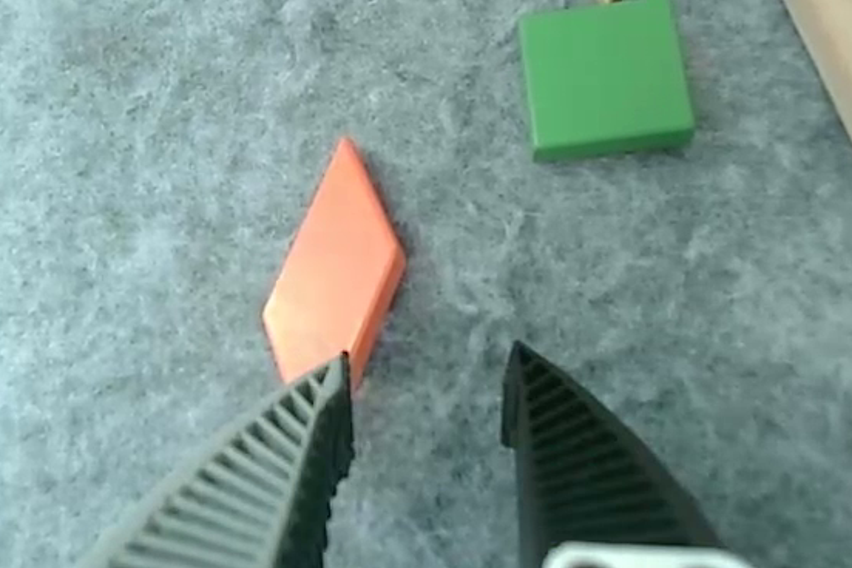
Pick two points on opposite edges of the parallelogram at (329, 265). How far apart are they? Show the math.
Actual size ≈ 2.5 cm
Edges: (290, 249), (395, 293)
Size in pixels = sqrt((395 - 290)^2 + (293 - 249)^2) = 114 px
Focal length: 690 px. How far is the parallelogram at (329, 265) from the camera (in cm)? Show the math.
Depth = focal length * actual size / size in pixels = 690 * 2.5 / 114 = 15.1 cm
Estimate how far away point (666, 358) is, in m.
0.14
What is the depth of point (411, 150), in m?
0.16
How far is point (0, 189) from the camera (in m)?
0.17
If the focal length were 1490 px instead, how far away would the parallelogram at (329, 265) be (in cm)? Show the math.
Depth = focal length * actual size / size in pixels = 1490 * 2.5 / 114 = 32.7 cm
